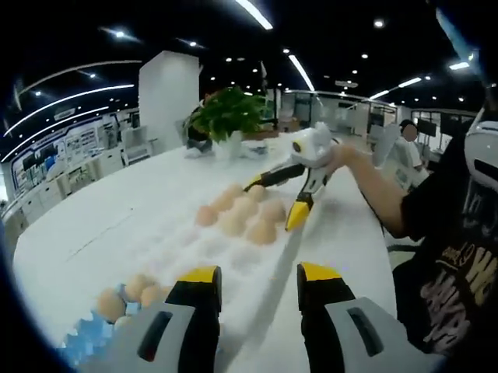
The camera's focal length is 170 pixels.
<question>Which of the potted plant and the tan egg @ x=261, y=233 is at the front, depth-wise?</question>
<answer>tan egg</answer>
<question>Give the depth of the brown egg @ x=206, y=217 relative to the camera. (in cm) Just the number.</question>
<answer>26.5</answer>
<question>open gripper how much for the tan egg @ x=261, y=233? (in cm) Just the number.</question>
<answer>4.1</answer>
